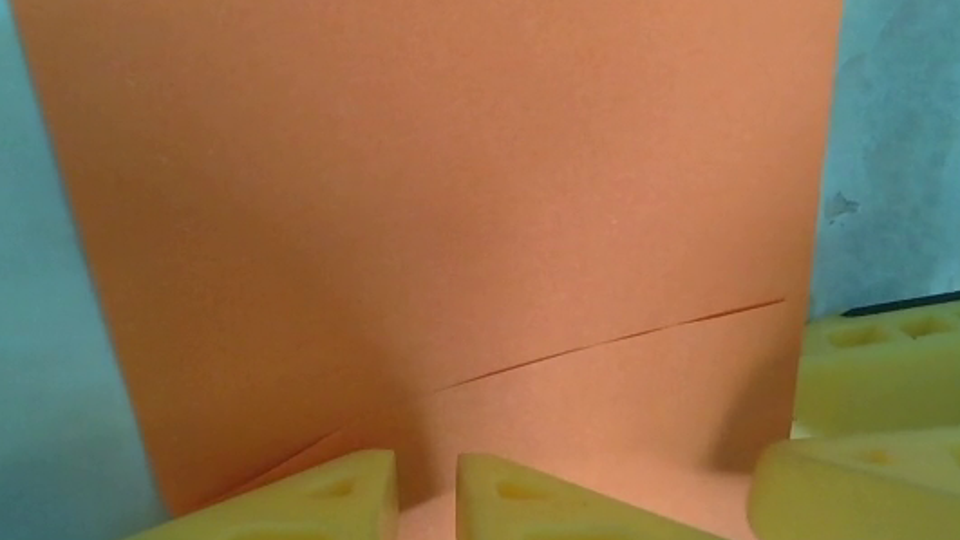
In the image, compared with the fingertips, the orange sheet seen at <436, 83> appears higher.
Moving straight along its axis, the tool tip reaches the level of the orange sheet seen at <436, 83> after 0.012 m.
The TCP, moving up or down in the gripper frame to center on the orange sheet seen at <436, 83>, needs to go 0.051 m up.
